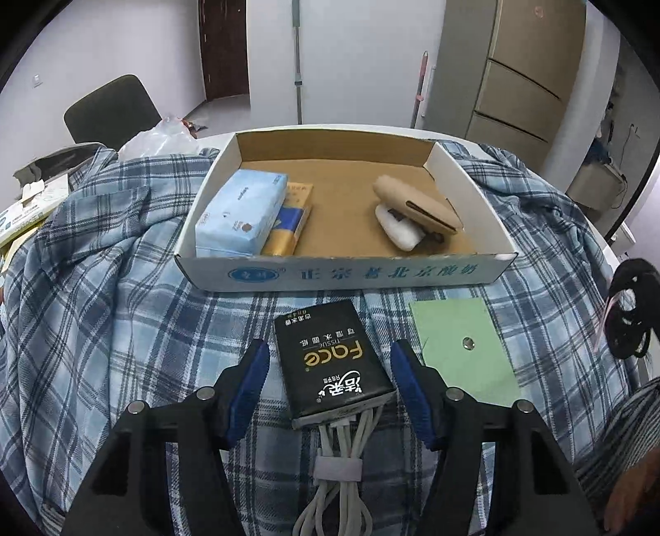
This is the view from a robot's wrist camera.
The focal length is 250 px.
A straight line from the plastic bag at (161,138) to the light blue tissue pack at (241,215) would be 24.2 cm long.
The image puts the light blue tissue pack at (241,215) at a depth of 14.7 cm.
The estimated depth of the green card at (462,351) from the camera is 15.0 cm.
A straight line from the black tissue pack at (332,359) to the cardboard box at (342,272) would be 5.5 cm long.
